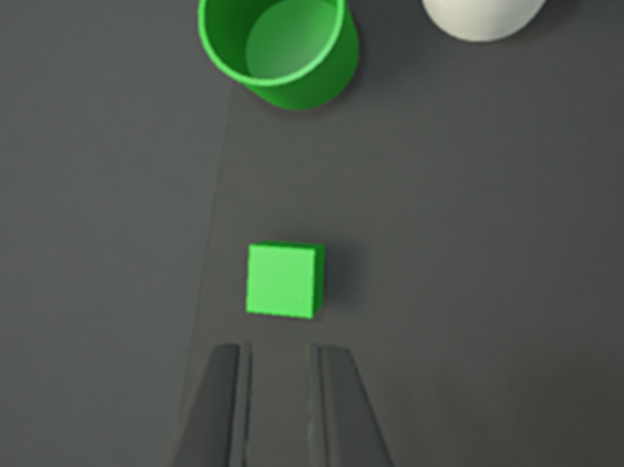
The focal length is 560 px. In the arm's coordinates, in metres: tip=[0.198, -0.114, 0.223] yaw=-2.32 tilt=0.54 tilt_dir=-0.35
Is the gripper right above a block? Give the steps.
Block: pixel (285, 277)
Where the gripper would land: (372, 246)
Error right in the image: about -0.054 m
Error up in the image: about -0.019 m
Image right, in the arm's axes = (cos(yaw), sin(yaw)) = (cos(-2.32), sin(-2.32)) = (-0.681, -0.732)
Image up, in the arm's axes = (-sin(yaw), cos(yaw)) = (0.732, -0.681)
Move = error right * image right + error up * image up = -0.054 * (-0.681, -0.732) + (-0.019) * (0.732, -0.681) = (0.023, 0.052) m
Target = tip + move = (0.198, -0.114) + (0.023, 0.052) = (0.221, -0.062) m
Distance to move = sqrt(0.023^2 + 0.052^2) = 0.057 m
Lined up (within 0.02 m)? 0.057 >= 0.02, so no
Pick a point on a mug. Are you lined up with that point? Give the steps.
Mug: pixel (283, 18)
Where the gripper would land: (372, 246)
Error right in the image: about -0.065 m
Error up in the image: about 0.170 m
Image right, in the arm's axes = (cos(yaw), sin(yaw)) = (cos(-2.32), sin(-2.32)) = (-0.681, -0.732)
Image up, in the arm's axes = (-sin(yaw), cos(yaw)) = (0.732, -0.681)
Move = error right * image right + error up * image up = -0.065 * (-0.681, -0.732) + 0.170 * (0.732, -0.681) = (0.169, -0.068) m
Target = tip + move = (0.198, -0.114) + (0.169, -0.068) = (0.367, -0.182) m
Distance to move = sqrt(0.169^2 + (-0.068)^2) = 0.182 m
Lined up (within 0.02 m)? 0.182 >= 0.02, so no
